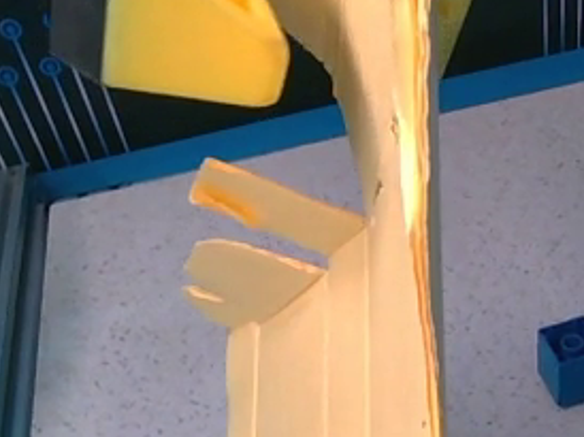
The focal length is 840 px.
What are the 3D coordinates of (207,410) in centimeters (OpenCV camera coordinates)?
(-5.2, 12.2, 53.7)

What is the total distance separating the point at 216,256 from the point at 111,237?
1.597ft

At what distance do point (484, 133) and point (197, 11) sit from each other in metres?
0.601

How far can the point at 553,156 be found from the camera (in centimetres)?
69.1

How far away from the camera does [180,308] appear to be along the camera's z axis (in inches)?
24.57

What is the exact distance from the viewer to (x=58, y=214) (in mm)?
755

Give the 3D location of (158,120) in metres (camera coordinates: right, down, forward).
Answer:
(-0.122, -0.091, 0.828)

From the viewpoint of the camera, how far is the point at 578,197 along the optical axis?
2.096 feet

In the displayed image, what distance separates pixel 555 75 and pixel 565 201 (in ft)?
0.741

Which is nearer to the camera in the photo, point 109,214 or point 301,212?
point 301,212

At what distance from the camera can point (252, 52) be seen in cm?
17.0

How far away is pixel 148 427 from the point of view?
0.535 metres

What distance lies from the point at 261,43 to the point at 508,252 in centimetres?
46.9

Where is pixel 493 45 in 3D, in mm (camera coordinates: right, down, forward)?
(204, -175, 838)

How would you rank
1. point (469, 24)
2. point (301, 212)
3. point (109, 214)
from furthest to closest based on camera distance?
1. point (469, 24)
2. point (109, 214)
3. point (301, 212)

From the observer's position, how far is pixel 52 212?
0.761m

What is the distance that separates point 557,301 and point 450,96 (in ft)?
1.045

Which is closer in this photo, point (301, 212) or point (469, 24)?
point (301, 212)

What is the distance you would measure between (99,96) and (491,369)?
0.465m

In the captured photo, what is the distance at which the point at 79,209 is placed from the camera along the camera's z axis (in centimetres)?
75.3

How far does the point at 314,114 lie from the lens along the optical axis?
32.63 inches

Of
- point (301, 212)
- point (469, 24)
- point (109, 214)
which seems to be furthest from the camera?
point (469, 24)
